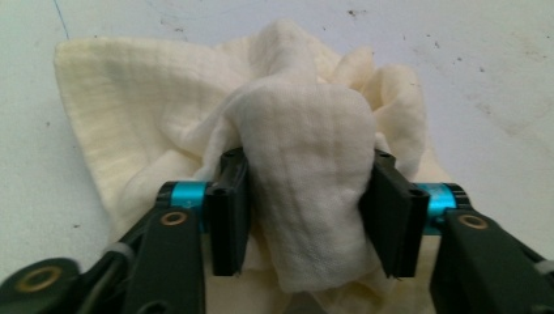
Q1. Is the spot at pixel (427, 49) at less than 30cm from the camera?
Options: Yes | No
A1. Yes

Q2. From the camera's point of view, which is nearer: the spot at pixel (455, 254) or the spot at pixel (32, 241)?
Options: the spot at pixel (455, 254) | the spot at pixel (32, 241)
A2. the spot at pixel (455, 254)

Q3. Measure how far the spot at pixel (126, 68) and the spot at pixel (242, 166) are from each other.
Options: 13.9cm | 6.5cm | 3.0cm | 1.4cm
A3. 6.5cm

